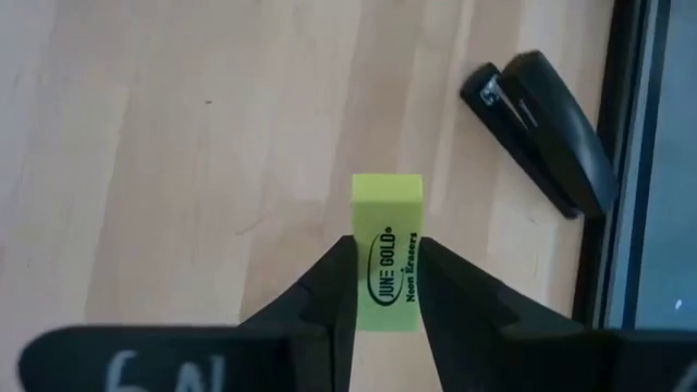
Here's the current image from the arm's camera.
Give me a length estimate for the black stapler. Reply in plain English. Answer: Approximately 5.9 inches.
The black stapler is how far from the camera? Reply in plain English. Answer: Approximately 10.0 inches.
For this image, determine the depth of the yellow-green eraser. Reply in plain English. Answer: Roughly 4.0 inches.
